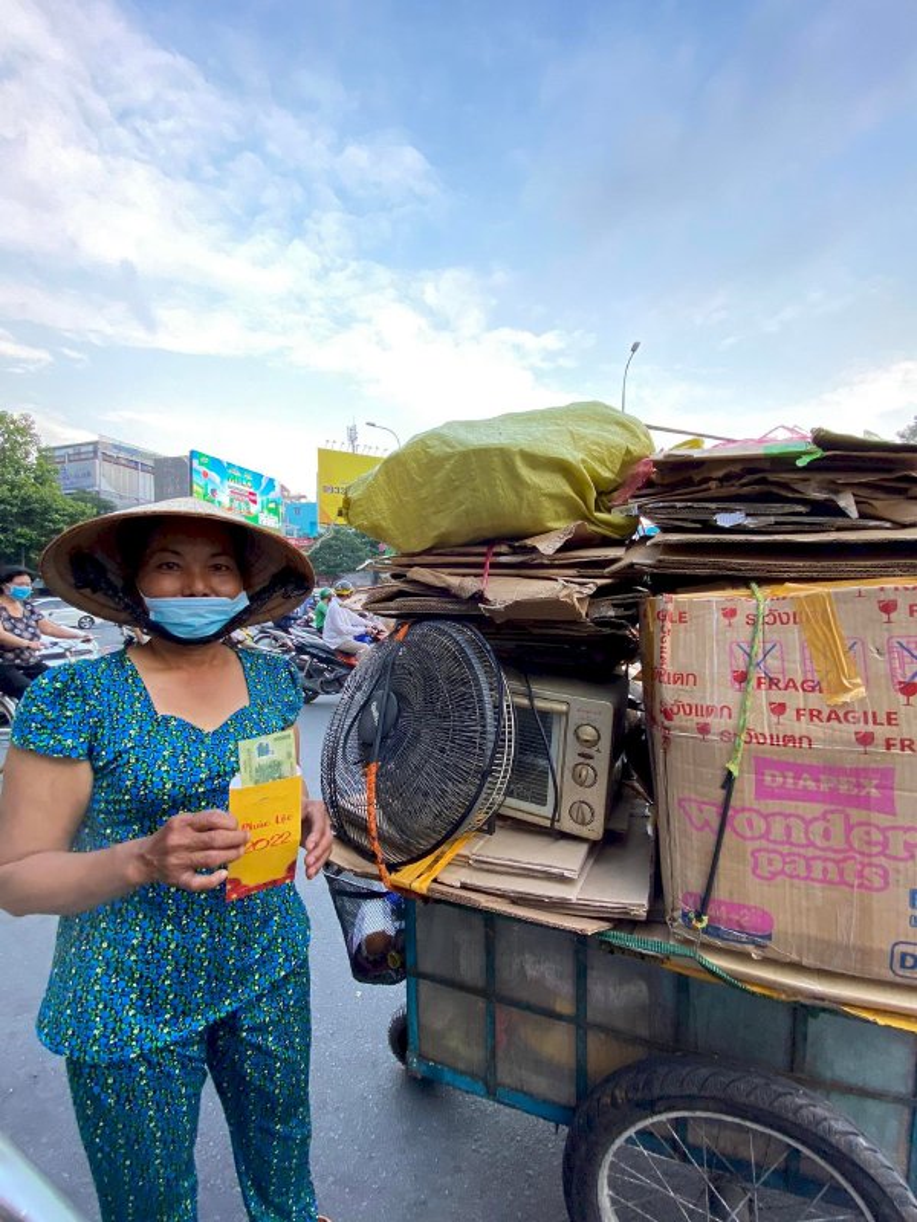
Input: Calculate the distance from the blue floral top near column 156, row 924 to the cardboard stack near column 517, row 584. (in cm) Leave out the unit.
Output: 80.9
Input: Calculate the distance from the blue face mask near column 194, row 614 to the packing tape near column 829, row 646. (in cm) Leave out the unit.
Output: 93.6
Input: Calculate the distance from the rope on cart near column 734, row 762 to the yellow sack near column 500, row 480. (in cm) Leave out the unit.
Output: 65.0
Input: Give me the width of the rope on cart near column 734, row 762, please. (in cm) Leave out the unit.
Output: 1.9
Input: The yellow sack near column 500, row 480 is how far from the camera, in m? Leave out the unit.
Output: 1.469
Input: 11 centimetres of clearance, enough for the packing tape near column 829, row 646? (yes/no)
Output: yes
